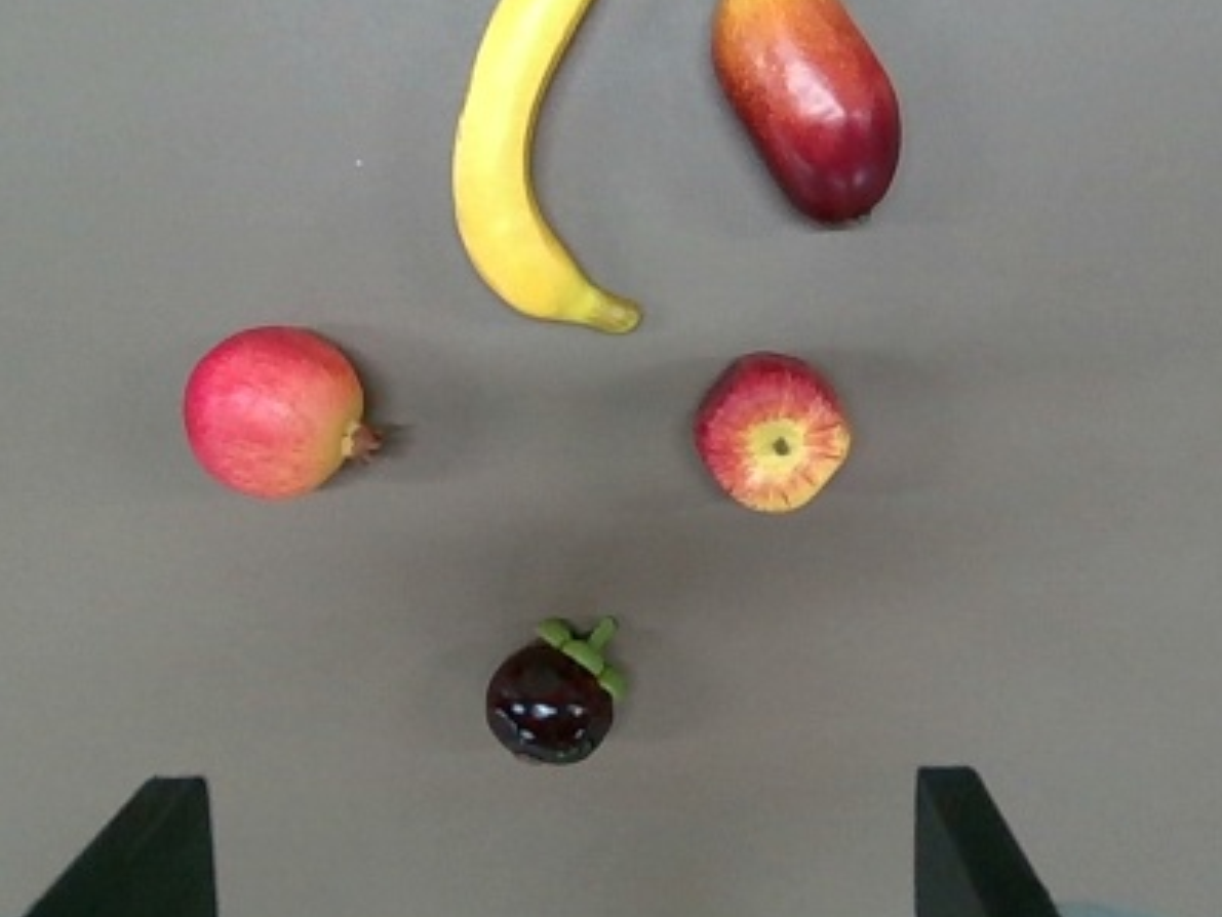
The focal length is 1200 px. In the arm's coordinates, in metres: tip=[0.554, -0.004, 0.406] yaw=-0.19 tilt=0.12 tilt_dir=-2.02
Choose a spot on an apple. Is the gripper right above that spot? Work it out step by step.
Apple: at (771, 429)
Spot straight below the gripper: (650, 306)
Offset right in the picture ≈ 0.052 m
Offset up in the picture ≈ -0.044 m
Picture right, in the arm's axes = (cos(yaw), sin(yaw)) = (cos(-0.19), sin(-0.19)) = (0.982, -0.189)
Picture up, in the arm's axes = (-sin(yaw), cos(yaw)) = (0.189, 0.982)
Move = offset right * picture right + offset up * picture up = 0.052 * (0.982, -0.189) + (-0.044) * (0.189, 0.982) = (0.043, -0.053) m
Goal = tip + move = (0.554, -0.004) + (0.043, -0.053) = (0.597, -0.057) m
Distance to move = sqrt(0.043^2 + (-0.053)^2) = 0.068 m
Lined up (within 0.02 m)? 0.068 >= 0.02, so no
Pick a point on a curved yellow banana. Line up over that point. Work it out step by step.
Curved yellow banana: at (509, 241)
Spot straight below the gripper: (650, 306)
Offset right in the picture ≈ -0.061 m
Offset up in the picture ≈ 0.036 m
Picture right, in the arm's axes = (cos(yaw), sin(yaw)) = (cos(-0.19), sin(-0.19)) = (0.982, -0.189)
Picture up, in the arm's axes = (-sin(yaw), cos(yaw)) = (0.189, 0.982)
Move = offset right * picture right + offset up * picture up = -0.061 * (0.982, -0.189) + 0.036 * (0.189, 0.982) = (-0.053, 0.047) m
Goal = tip + move = (0.554, -0.004) + (-0.053, 0.047) = (0.501, 0.043) m
Distance to move = sqrt((-0.053)^2 + 0.047^2) = 0.071 m
Lined up before moving (within 0.02 m)? 0.071 >= 0.02, so no
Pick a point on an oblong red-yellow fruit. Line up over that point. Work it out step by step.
Oblong red-yellow fruit: at (804, 81)
Spot straight below the gripper: (650, 306)
Offset right in the picture ≈ 0.067 m
Offset up in the picture ≈ 0.102 m
Picture right, in the arm's axes = (cos(yaw), sin(yaw)) = (cos(-0.19), sin(-0.19)) = (0.982, -0.189)
Picture up, in the arm's axes = (-sin(yaw), cos(yaw)) = (0.189, 0.982)
Move = offset right * picture right + offset up * picture up = 0.067 * (0.982, -0.189) + 0.102 * (0.189, 0.982) = (0.085, 0.088) m
Goal = tip + move = (0.554, -0.004) + (0.085, 0.088) = (0.639, 0.084) m
Distance to move = sqrt(0.085^2 + 0.088^2) = 0.122 m
Lined up before moving (within 0.02 m)? 0.122 >= 0.02, so no
